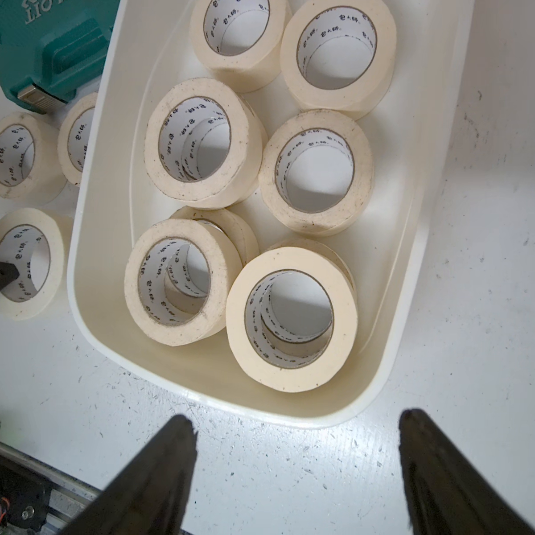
Lining the jaws up with the tape roll @ (348, 92) requires a translation of 0.057 metres right and 0.096 metres up.
From the hand's current position, the white storage box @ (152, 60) is to the left.
In the pointing direction, the distance still to close between the jaws and the white storage box is 0.350 metres.
The tape roll @ (348, 92) lies ahead of the gripper tips, along the gripper axis, by 0.275 metres.
